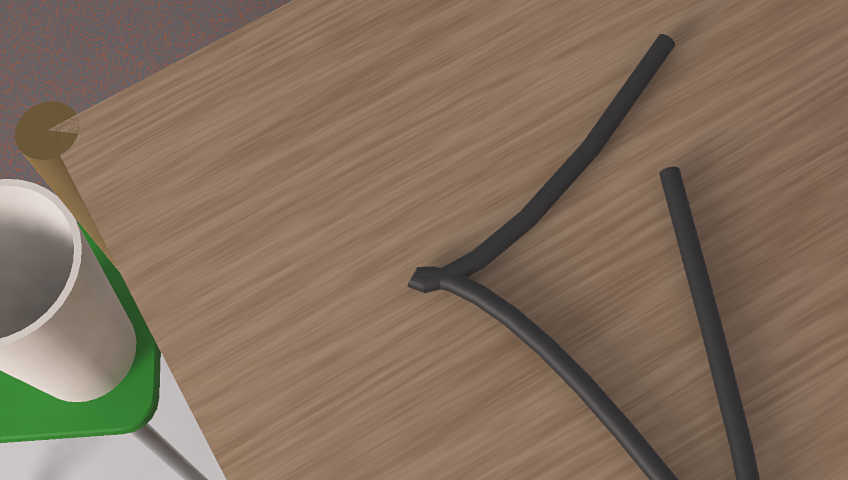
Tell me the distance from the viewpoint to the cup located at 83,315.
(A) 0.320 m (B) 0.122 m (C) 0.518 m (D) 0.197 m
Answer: C
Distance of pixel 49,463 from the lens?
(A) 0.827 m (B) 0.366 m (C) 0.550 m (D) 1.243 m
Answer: A
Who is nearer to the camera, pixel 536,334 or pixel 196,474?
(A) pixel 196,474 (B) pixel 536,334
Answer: B
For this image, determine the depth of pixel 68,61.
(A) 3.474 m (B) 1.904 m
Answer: B
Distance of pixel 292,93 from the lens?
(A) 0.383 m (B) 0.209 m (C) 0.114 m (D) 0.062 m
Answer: A
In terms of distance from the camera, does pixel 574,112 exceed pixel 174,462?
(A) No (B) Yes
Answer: A
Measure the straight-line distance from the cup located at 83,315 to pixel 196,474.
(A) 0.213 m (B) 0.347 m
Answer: A
